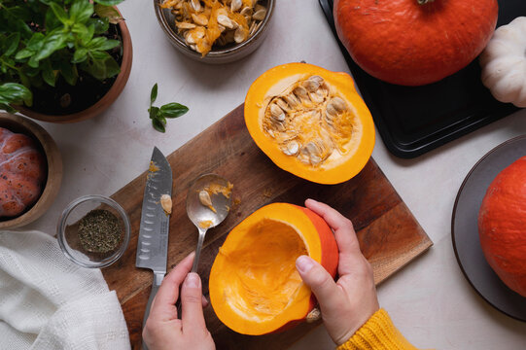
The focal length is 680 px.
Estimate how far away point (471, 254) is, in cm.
75.0
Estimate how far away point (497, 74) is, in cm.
72.2
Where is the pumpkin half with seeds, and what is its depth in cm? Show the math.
Position in the image: (310, 122)
Endpoints: (254, 82), (367, 161)
Apparent size = √((367 - 254)² + (161 - 82)²) = 138 px
Physical size ≈ 14.1 cm
Distance = focal length × physical size / apparent size = 680 × 14.1 / 138 = 69.5 cm
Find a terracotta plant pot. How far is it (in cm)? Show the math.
Position in the image: (101, 101)
Endpoints: (51, 122), (132, 56)
Apparent size = √((132 - 51)² + (122 - 56)²) = 104 px
Physical size ≈ 10.6 cm
Distance = focal length × physical size / apparent size = 680 × 10.6 / 104 = 69.3 cm
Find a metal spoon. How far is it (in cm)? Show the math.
Position in the image: (205, 211)
Endpoints: (194, 271), (212, 174)
Apparent size = √((212 - 194)² + (271 - 174)²) = 99 px
Physical size ≈ 10.7 cm
Distance = focal length × physical size / apparent size = 680 × 10.7 / 99 = 73.5 cm
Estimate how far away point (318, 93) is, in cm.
70.5
